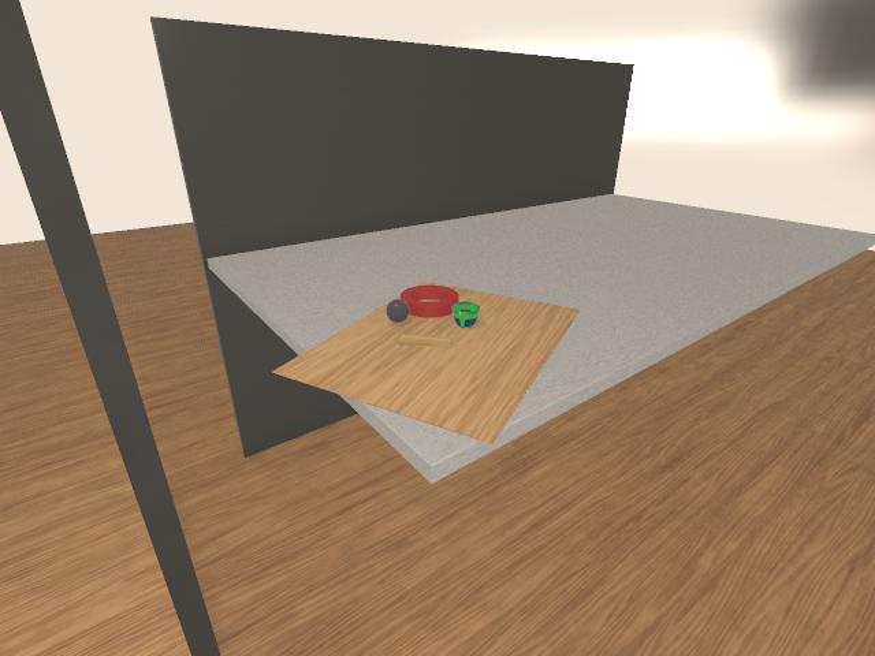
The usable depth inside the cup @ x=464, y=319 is 1.1 inches.
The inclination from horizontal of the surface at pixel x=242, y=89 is 90°.
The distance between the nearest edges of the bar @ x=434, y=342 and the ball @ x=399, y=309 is 1.7 inches.
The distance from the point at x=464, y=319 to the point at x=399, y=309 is 4.6 inches.
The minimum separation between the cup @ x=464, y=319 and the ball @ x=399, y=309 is 3.1 inches.
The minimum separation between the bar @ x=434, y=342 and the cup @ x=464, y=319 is 1.8 inches.
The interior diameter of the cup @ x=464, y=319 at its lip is 1.8 inches.
